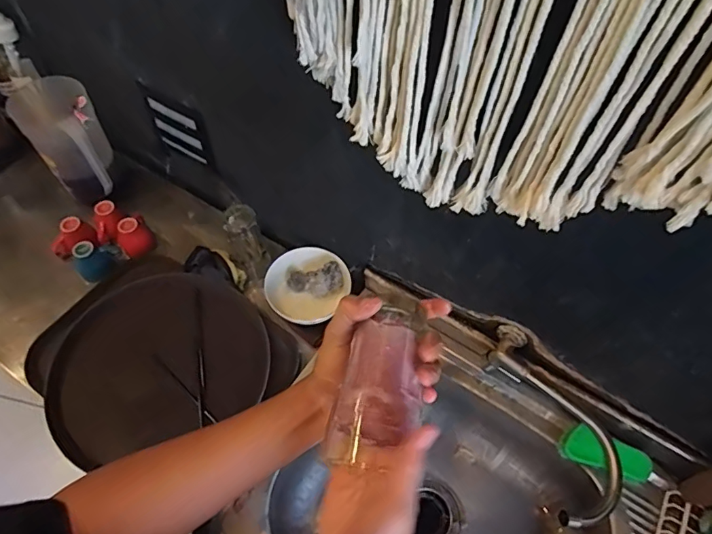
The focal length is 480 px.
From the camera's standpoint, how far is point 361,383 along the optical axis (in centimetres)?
37.2

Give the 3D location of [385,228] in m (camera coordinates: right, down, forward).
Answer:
(0.045, -0.059, 0.729)

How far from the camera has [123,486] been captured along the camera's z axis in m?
0.376

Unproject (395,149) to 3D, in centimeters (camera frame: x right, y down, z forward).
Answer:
(4.0, -12.0, 48.6)

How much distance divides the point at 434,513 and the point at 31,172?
42.73 inches

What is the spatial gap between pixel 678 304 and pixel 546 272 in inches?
5.66

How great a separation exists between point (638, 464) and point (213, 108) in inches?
34.65

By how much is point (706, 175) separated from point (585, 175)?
3.48 inches

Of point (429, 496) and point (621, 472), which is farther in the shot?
point (429, 496)

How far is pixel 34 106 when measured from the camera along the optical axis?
84.8 centimetres

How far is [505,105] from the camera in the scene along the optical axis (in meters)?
0.399

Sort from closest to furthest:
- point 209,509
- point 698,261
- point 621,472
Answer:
1. point 209,509
2. point 698,261
3. point 621,472

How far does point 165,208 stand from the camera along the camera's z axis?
98.5 cm

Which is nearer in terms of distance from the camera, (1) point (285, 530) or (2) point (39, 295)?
(1) point (285, 530)

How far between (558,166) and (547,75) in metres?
0.075

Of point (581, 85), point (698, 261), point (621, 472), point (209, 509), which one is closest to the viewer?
point (581, 85)

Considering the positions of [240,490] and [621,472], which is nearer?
[240,490]

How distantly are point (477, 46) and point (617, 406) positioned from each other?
58.1 centimetres

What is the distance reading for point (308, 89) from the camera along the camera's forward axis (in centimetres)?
87.4

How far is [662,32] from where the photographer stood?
0.297m

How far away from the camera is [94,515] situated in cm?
36.2

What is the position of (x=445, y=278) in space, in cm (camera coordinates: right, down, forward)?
(13.8, 1.7, 73.5)

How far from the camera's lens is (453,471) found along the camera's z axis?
0.854 m
